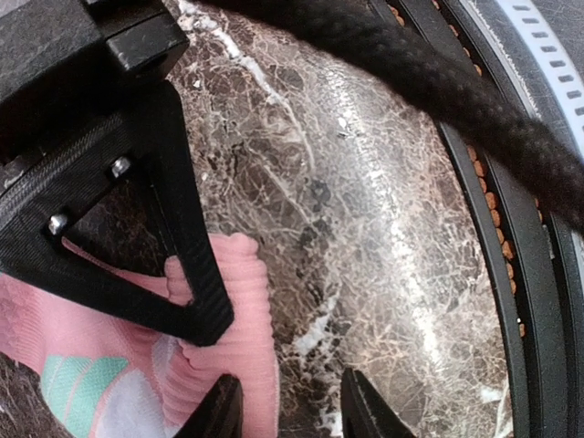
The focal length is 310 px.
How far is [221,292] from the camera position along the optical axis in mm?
98

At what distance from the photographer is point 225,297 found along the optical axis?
0.326 ft

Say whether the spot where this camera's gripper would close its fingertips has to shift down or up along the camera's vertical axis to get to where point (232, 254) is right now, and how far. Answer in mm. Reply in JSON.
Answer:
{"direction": "up", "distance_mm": 41}

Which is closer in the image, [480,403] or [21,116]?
[21,116]

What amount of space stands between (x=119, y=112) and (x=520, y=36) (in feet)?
0.68

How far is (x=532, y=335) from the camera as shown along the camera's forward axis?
11.2 centimetres

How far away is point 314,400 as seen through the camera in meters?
0.12

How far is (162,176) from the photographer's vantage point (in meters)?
0.08

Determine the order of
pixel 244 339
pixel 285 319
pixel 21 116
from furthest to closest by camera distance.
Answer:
pixel 285 319 > pixel 244 339 > pixel 21 116

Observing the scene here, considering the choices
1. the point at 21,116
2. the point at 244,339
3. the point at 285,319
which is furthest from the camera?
the point at 285,319

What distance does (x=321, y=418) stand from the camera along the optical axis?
11.5cm

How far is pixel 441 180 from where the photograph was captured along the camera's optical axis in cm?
12.4

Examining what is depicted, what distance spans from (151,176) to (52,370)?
110mm

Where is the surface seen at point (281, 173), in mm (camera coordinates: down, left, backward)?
(-19, 1, -129)

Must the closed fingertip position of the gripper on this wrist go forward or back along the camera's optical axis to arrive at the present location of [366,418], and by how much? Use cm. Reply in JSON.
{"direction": "back", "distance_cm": 3.0}

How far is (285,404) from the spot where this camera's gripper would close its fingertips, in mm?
34

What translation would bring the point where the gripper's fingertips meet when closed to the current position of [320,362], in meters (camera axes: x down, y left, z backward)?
(0.004, -0.012, -0.026)

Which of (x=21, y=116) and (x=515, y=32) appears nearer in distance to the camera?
(x=21, y=116)

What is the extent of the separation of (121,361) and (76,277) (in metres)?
0.07

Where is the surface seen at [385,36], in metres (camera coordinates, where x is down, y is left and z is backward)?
(-0.093, -0.051, -0.134)

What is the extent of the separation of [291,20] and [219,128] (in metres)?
0.07

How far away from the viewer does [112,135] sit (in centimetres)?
6.5

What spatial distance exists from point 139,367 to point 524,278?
17.4cm

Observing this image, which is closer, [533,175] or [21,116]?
[21,116]

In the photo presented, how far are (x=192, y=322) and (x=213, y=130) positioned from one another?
8.3cm

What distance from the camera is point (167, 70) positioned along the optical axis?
0.221 ft

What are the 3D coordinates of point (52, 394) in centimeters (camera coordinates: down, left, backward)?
(8.0, 10.7, -10.1)
